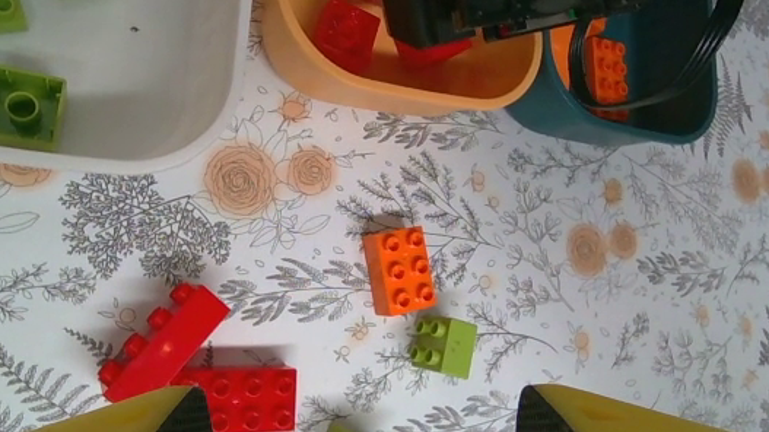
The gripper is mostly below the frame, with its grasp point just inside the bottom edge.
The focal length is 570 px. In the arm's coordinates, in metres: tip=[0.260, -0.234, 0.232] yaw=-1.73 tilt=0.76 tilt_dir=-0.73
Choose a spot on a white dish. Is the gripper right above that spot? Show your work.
White dish: pixel (172, 73)
Going straight down, the gripper lands at: (175, 344)
Error right in the picture ≈ -0.003 m
Error up in the picture ≈ 0.138 m
Picture right, in the arm's axes = (cos(yaw), sin(yaw)) = (cos(-1.73), sin(-1.73)) = (-0.159, -0.987)
Picture up, in the arm's axes = (-sin(yaw), cos(yaw)) = (0.987, -0.159)
Move = error right · picture right + error up · picture up = -0.003 · (-0.159, -0.987) + 0.138 · (0.987, -0.159) = (0.137, -0.019) m
New position = tip + move = (0.260, -0.234) + (0.137, -0.019) = (0.397, -0.253) m
Distance to move = √(0.137² + (-0.019)²) = 0.138 m
Lined up (within 0.02 m)? 0.138 ≥ 0.02, so no
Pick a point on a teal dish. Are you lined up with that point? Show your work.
Teal dish: pixel (680, 114)
Going straight down, the gripper lands at: (175, 344)
Error right in the picture ≈ 0.345 m
Error up in the picture ≈ 0.149 m
Picture right, in the arm's axes = (cos(yaw), sin(yaw)) = (cos(-1.73), sin(-1.73)) = (-0.159, -0.987)
Picture up, in the arm's axes = (-sin(yaw), cos(yaw)) = (0.987, -0.159)
Move = error right · picture right + error up · picture up = 0.345 · (-0.159, -0.987) + 0.149 · (0.987, -0.159) = (0.092, -0.364) m
New position = tip + move = (0.260, -0.234) + (0.092, -0.364) = (0.352, -0.598) m
Distance to move = √(0.092² + (-0.364)²) = 0.375 m
Lined up (within 0.02 m)? 0.375 ≥ 0.02, so no
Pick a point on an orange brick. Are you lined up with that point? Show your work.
Orange brick: pixel (606, 69)
Going straight down, the gripper lands at: (175, 344)
Error right in the picture ≈ 0.309 m
Error up in the picture ≈ 0.188 m
Picture right, in the arm's axes = (cos(yaw), sin(yaw)) = (cos(-1.73), sin(-1.73)) = (-0.159, -0.987)
Picture up, in the arm's axes = (-sin(yaw), cos(yaw)) = (0.987, -0.159)
Move = error right · picture right + error up · picture up = 0.309 · (-0.159, -0.987) + 0.188 · (0.987, -0.159) = (0.136, -0.335) m
New position = tip + move = (0.260, -0.234) + (0.136, -0.335) = (0.396, -0.569) m
Distance to move = √(0.136² + (-0.335)²) = 0.362 m
Lined up (within 0.02 m)? 0.362 ≥ 0.02, so no
